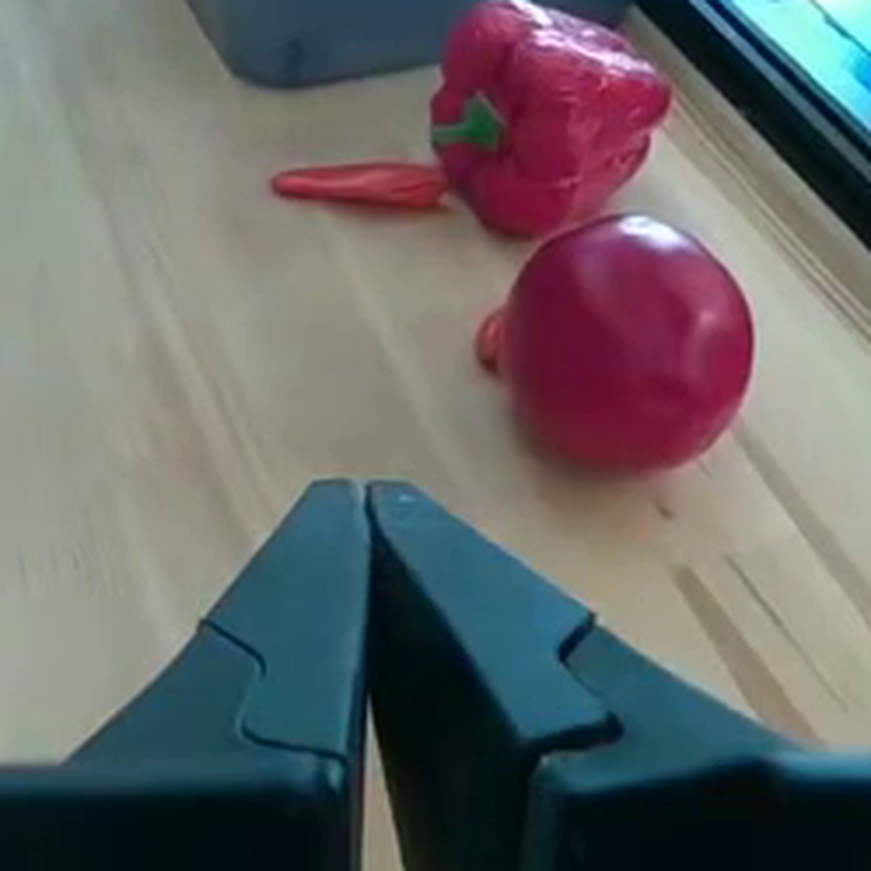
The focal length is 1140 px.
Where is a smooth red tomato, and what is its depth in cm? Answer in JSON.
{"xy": [627, 344], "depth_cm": 28.9}
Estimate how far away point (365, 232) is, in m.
0.382
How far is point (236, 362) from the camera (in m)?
0.340
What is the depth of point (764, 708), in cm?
27.8
